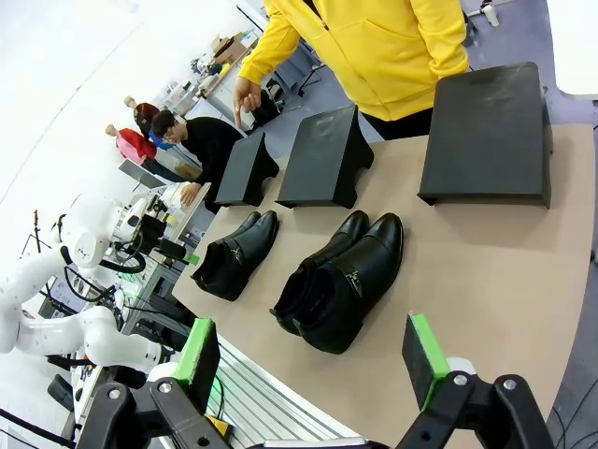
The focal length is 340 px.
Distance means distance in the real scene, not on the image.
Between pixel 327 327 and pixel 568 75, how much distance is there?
2.290 feet

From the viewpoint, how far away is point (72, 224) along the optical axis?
26.91 inches

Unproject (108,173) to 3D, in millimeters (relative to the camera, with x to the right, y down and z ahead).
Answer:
(-2746, -833, 4291)

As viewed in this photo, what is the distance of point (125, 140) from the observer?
4.13 metres

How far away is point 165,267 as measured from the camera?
2.00 m

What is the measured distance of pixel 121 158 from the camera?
14.269ft

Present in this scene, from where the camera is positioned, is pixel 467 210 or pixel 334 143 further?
pixel 334 143

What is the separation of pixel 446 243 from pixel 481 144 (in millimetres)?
172

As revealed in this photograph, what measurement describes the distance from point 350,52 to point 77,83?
185.46 inches

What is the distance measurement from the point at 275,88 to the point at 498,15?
2.81 metres

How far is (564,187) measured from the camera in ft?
1.34

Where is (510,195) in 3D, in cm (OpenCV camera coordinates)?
(30.2, -5.1, 41.8)

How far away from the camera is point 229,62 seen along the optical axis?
3.92 meters

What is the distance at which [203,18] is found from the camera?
14.453 ft

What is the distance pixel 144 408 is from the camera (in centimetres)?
8.7

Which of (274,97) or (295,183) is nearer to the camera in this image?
(295,183)

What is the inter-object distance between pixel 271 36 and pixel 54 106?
4.50m

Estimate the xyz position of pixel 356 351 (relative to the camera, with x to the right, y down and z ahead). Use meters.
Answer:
(0.093, 0.197, 0.528)

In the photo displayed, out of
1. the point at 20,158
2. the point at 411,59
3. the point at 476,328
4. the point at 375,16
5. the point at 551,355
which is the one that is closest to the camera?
the point at 551,355

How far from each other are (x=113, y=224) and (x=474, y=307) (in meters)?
0.75

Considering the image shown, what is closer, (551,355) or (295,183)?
(551,355)

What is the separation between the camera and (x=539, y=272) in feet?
1.26

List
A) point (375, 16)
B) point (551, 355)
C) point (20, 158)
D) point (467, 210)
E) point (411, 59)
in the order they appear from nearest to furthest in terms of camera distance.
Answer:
point (551, 355) → point (467, 210) → point (375, 16) → point (411, 59) → point (20, 158)
